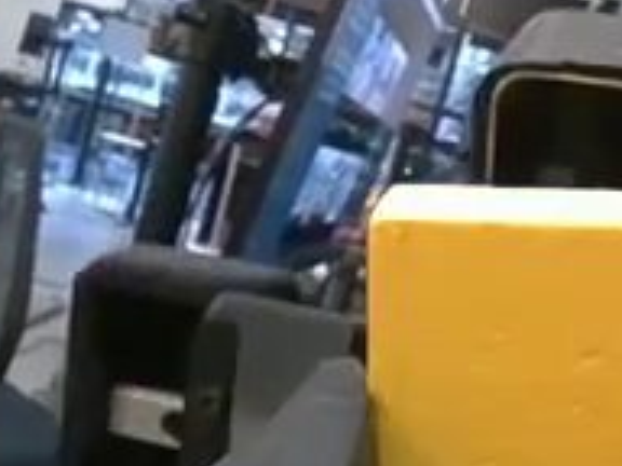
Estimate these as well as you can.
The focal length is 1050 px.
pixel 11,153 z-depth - 2461 mm.
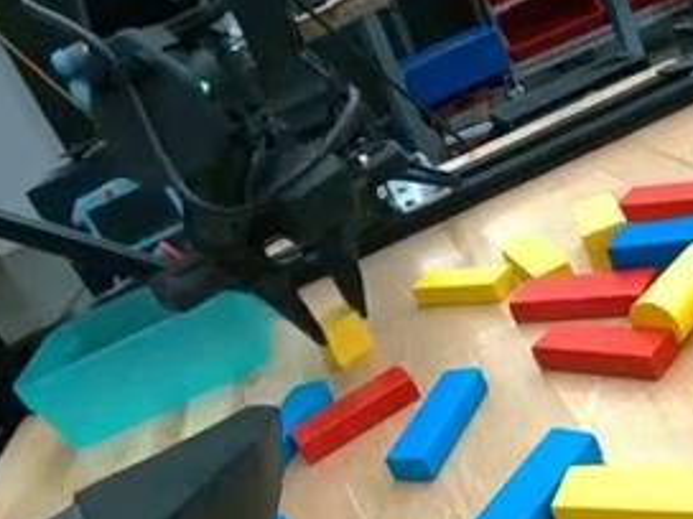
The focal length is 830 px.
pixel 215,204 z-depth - 479 mm.
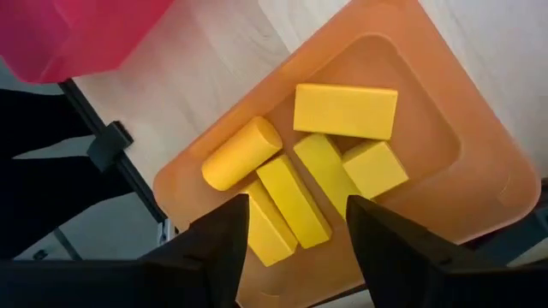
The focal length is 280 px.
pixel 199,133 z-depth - 245 mm.
